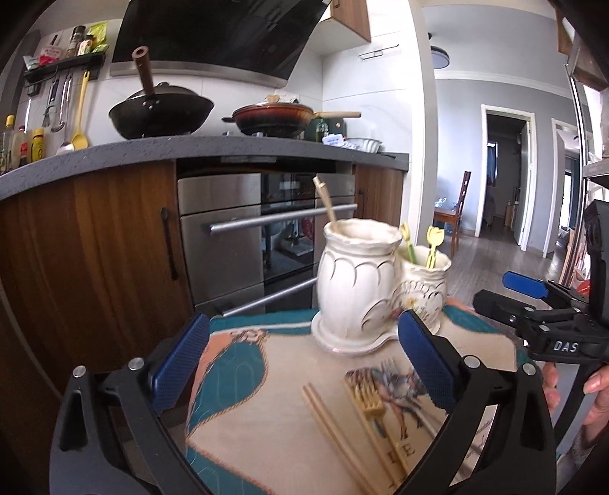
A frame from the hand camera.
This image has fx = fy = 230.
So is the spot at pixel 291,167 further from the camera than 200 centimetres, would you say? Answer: Nope
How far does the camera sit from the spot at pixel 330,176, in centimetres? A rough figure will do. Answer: Somewhere near 71 centimetres.
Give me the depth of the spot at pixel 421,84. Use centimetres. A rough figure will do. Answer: I'd estimate 83 centimetres.
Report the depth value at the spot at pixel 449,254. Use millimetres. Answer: Roughly 2094 millimetres.
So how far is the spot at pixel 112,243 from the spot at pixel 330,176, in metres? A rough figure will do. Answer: Best guess: 0.62 metres.
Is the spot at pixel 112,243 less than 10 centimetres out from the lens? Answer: Nope
